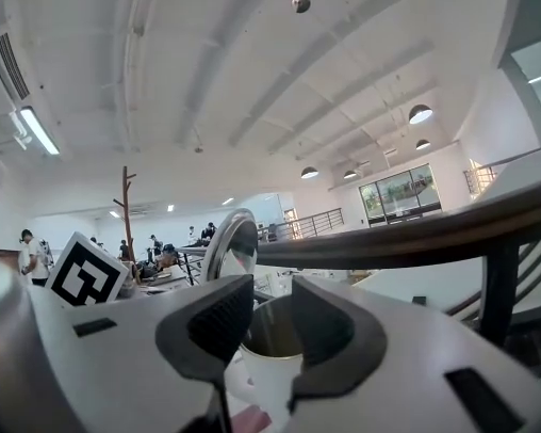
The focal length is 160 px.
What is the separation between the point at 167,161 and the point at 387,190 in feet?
23.691

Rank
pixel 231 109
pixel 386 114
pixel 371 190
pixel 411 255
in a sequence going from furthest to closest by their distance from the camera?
1. pixel 371 190
2. pixel 386 114
3. pixel 231 109
4. pixel 411 255

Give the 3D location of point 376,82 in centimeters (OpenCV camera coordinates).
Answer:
(246.6, -303.6, 254.0)

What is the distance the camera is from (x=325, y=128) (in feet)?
14.609

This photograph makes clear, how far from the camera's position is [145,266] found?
1.738 m

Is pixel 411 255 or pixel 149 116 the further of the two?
pixel 149 116

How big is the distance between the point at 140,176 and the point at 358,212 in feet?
24.035

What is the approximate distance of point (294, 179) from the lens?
5637mm

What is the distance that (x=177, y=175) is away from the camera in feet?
12.282

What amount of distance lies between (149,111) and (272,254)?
3694 mm

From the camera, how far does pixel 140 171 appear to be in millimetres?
3222

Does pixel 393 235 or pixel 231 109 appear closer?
pixel 393 235

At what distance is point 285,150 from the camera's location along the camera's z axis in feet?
17.475

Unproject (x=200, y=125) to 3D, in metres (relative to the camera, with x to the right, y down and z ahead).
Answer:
(-1.709, -2.165, 3.344)

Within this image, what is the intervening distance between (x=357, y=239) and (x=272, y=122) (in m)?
4.392

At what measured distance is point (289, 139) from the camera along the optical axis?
4598 mm

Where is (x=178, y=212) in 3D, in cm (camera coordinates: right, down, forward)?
(-307.5, -7.8, 497.9)

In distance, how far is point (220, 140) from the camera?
4231mm

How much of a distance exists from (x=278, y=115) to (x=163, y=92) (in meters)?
2.738

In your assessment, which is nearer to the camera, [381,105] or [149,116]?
[149,116]

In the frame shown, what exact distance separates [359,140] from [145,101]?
6.380m

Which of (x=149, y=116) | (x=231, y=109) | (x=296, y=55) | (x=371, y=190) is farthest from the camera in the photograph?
(x=371, y=190)

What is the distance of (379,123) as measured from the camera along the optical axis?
13.396 feet
